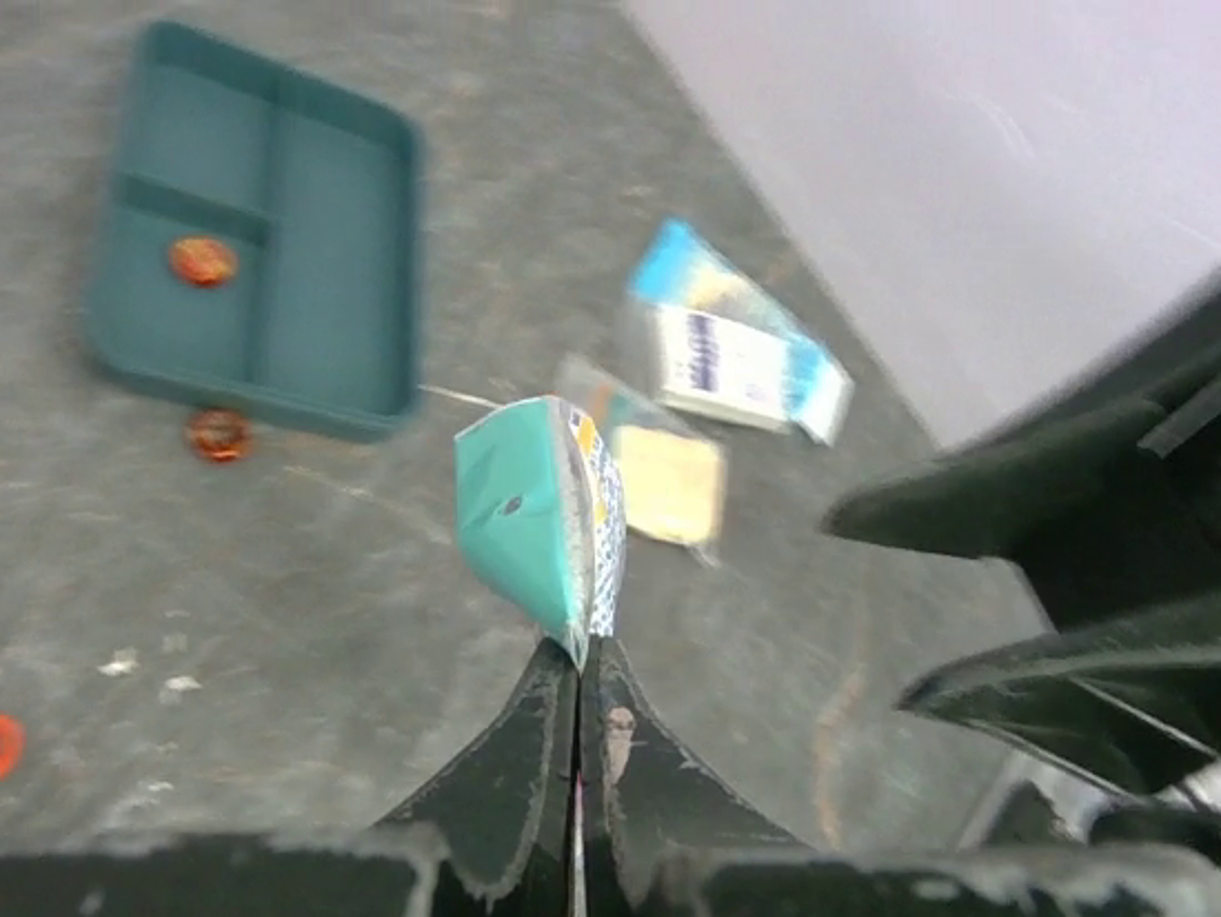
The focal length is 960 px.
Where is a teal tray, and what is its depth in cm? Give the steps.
Location: (267, 160)
Edges: (108, 200), (417, 262)
Size in pixels = sqrt((417 - 108)^2 + (262 - 200)^2) = 315 px
Actual size: about 15.5 cm
Distance from the camera = focal length * actual size / size in pixels = 960 * 15.5 / 315 = 47.2 cm
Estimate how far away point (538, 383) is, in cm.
56.5
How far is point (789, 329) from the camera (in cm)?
69.9
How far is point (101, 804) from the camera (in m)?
0.362
